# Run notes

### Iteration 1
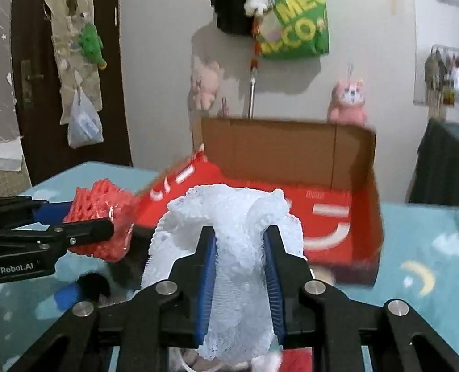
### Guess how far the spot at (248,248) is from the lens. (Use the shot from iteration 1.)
11.2cm.

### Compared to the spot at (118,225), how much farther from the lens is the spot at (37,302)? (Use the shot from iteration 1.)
6.7cm.


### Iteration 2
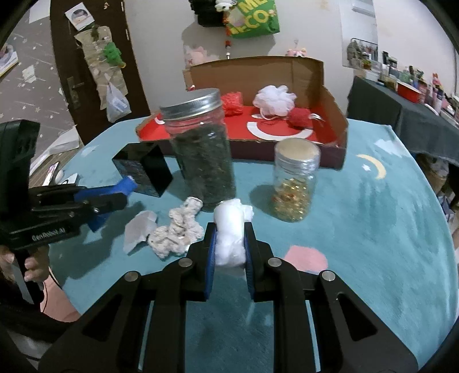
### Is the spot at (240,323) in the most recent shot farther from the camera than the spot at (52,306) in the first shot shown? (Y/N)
N.

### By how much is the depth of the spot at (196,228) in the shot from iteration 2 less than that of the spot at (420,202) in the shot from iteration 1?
92.1cm.


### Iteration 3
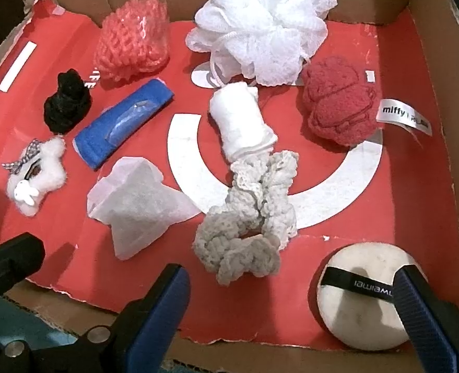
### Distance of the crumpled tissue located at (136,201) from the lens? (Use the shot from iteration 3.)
17.2cm.

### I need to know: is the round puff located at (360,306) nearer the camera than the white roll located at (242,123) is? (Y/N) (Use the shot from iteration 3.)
Y.

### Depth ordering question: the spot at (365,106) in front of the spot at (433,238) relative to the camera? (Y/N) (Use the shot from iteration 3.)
N.

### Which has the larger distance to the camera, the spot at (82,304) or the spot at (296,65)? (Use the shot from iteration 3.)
The spot at (296,65).

